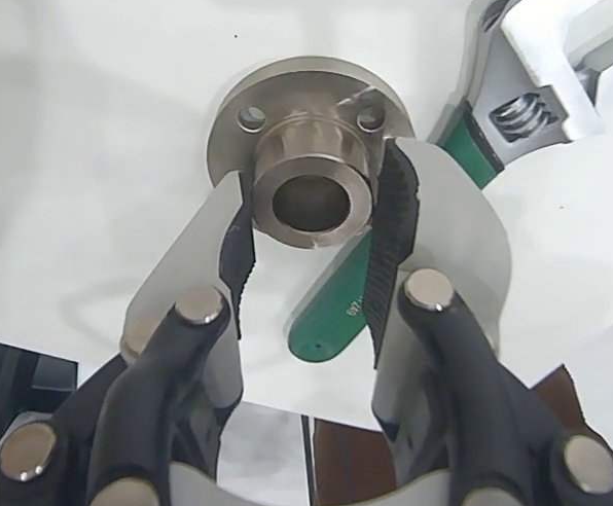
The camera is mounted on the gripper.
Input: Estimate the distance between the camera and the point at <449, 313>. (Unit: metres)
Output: Approximately 0.083 metres.
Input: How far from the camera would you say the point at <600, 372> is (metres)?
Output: Approximately 1.365 metres.
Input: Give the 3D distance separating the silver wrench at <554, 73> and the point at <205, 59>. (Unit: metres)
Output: Approximately 0.084 metres.
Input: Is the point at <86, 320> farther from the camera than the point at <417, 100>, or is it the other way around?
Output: The point at <86, 320>.
